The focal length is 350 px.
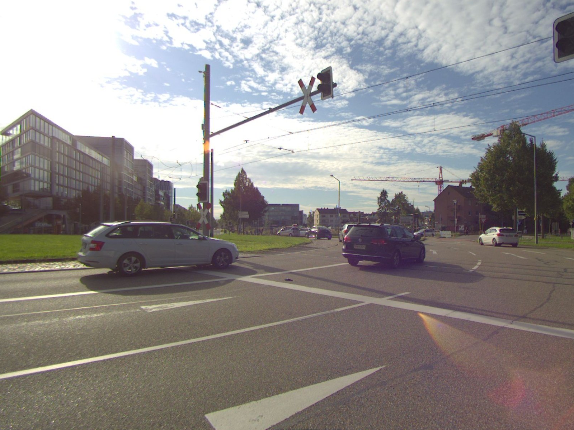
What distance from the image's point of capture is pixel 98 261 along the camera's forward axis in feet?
32.5

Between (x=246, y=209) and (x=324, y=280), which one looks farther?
(x=246, y=209)

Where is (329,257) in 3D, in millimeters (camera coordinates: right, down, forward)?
(1771, 1681, 14377)

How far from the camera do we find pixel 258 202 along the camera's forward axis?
8044 cm

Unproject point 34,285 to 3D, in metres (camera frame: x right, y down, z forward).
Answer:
(-5.56, 1.50, 8.18)

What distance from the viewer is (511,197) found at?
107 feet

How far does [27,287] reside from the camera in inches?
315

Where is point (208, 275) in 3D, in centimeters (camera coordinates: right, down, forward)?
(-211, 158, 968)

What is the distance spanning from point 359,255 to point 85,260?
7525 mm

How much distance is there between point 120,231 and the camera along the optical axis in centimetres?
1036

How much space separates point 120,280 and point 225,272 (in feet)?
8.69

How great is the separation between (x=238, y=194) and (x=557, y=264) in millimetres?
70100

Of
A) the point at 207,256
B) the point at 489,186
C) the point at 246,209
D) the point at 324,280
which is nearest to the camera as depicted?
the point at 324,280

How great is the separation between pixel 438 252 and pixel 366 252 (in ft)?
27.6

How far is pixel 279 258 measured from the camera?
1360cm

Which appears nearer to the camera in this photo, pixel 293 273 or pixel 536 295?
pixel 536 295

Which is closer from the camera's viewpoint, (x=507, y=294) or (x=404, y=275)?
(x=507, y=294)

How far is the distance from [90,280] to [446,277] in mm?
9171

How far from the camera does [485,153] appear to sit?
116ft

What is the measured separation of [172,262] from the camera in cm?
1051

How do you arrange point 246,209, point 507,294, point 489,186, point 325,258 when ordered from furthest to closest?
point 246,209
point 489,186
point 325,258
point 507,294

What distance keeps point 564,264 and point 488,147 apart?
2764 cm

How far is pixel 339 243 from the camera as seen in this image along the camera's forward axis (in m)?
11.4
